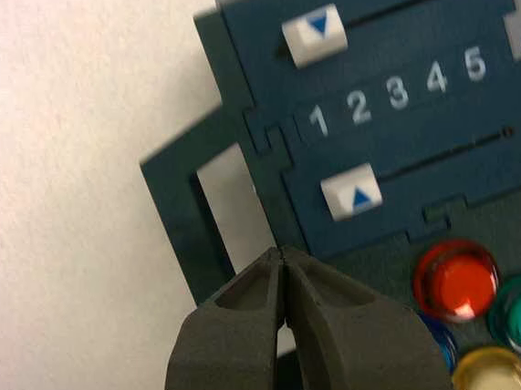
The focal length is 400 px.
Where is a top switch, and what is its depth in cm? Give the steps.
Location: (314, 32)
Opposite edges: (289, 46), (342, 25)
Size in pixels = √((342 - 289)² + (46 - 25)²) = 57 px
Physical size ≈ 1.8 cm
Distance = focal length × physical size / size in pixels = 400 × 1.8 / 57 = 12.6 cm
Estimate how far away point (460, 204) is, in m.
0.15
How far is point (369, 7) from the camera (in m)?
0.14
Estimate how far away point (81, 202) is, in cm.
22.5
